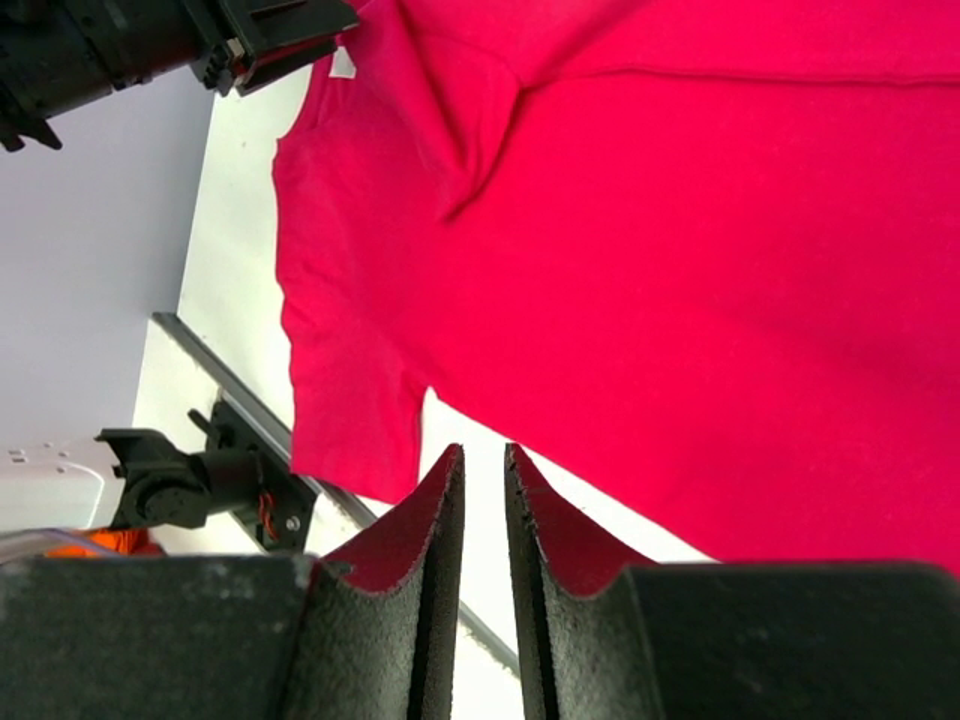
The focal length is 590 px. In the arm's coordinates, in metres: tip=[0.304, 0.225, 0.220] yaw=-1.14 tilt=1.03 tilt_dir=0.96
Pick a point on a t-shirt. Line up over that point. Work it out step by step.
T-shirt: at (651, 231)
Spot straight below the gripper: (743, 390)
Error right in the image ≈ -0.052 m
Error up in the image ≈ 0.089 m
Image right, in the arm's axes = (cos(yaw), sin(yaw)) = (cos(-1.14), sin(-1.14)) = (0.418, -0.909)
Image up, in the arm's axes = (-sin(yaw), cos(yaw)) = (0.909, 0.418)
Move = error right × image right + error up × image up = -0.052 × (0.418, -0.909) + 0.089 × (0.909, 0.418) = (0.059, 0.084) m
New position = tip + move = (0.304, 0.225) + (0.059, 0.084) = (0.363, 0.309) m
Length of the move = √(0.059² + 0.084²) = 0.103 m
Lined up to begin with (within 0.02 m)? 0.103 ≥ 0.02, so no
